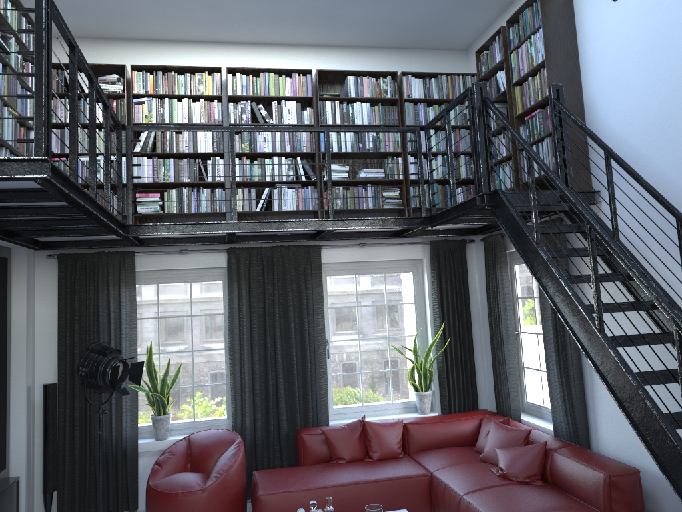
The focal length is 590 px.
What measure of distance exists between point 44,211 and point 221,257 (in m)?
2.28

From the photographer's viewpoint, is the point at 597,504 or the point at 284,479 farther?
the point at 284,479

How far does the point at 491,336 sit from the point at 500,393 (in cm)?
56

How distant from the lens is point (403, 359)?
624cm

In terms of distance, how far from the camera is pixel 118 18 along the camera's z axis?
5498mm

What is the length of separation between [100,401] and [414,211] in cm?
355

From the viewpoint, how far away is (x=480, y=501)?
415 centimetres

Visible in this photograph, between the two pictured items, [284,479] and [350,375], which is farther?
[350,375]

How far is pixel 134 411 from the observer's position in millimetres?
5454

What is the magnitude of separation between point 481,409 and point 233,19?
466 centimetres

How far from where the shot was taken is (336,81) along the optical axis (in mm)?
6312

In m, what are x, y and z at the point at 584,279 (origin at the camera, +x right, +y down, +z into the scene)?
(1.46, 0.28, 3.55)

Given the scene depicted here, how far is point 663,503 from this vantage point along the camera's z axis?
153 inches

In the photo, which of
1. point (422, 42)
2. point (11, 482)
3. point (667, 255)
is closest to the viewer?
point (667, 255)

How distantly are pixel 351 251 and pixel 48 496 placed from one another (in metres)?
3.51

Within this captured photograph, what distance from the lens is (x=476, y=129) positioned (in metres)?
4.32

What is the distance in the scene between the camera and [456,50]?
6.64m

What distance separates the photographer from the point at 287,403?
5.73 m

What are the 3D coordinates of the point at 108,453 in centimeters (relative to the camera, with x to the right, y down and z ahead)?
(-210, 199, 532)

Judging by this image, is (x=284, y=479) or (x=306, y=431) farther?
(x=306, y=431)

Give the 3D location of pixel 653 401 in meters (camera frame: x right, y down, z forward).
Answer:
(1.46, 0.79, 2.76)

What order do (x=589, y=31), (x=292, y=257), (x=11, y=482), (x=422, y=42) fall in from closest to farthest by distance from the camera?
(x=589, y=31) < (x=11, y=482) < (x=292, y=257) < (x=422, y=42)

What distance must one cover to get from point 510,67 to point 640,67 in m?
1.31
